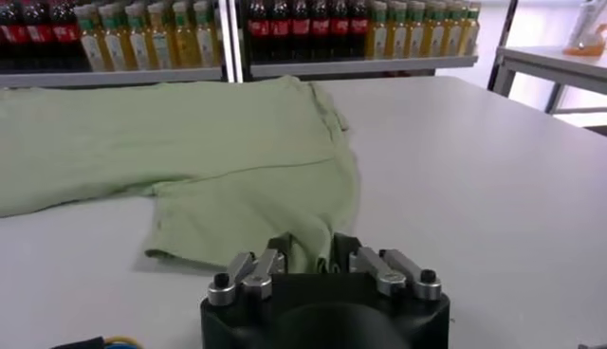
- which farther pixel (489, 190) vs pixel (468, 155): pixel (468, 155)
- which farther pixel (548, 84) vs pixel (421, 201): pixel (548, 84)
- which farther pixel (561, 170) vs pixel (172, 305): pixel (561, 170)
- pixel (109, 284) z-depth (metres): 0.194
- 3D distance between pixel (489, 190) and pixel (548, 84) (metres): 2.538
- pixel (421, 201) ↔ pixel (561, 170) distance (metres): 0.166
